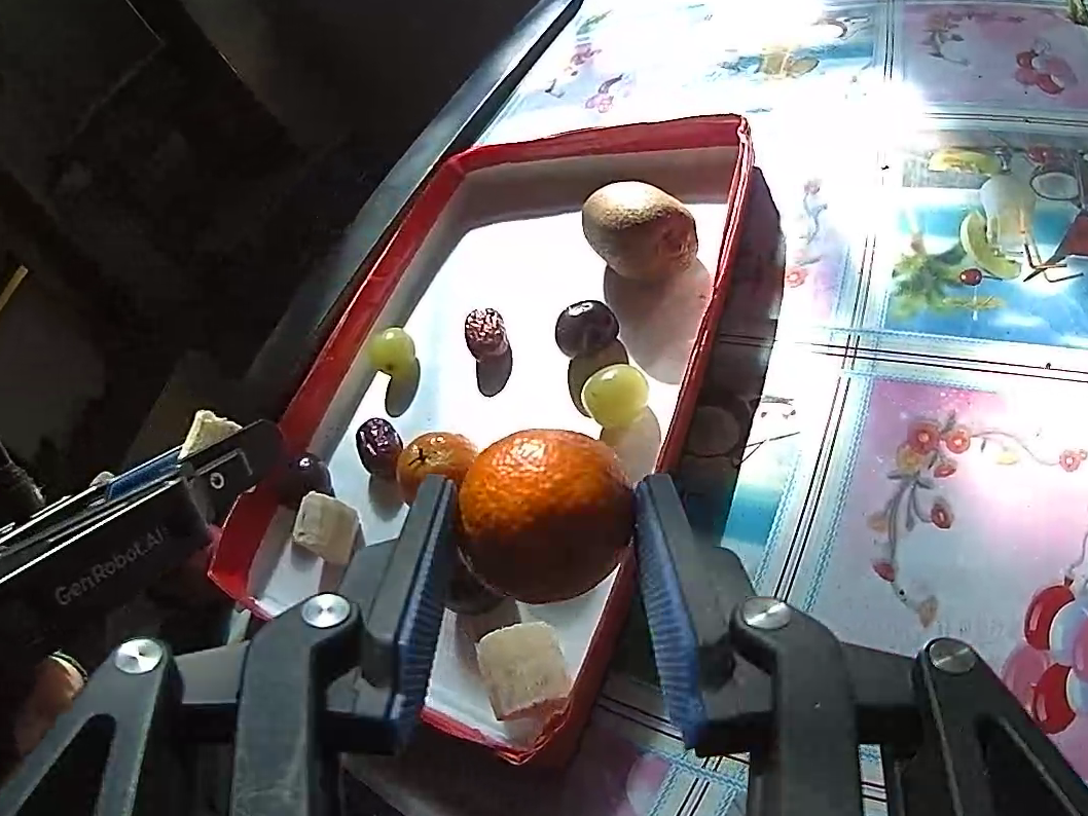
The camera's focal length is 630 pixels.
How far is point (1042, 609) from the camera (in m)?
0.13
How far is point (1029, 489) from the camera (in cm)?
15.6
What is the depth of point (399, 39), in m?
1.71
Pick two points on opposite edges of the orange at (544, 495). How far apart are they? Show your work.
Actual size ≈ 3.5 cm
Opposite edges: (543, 428), (548, 603)
Apparent size = √((548 − 543)² + (603 − 428)²) = 175 px
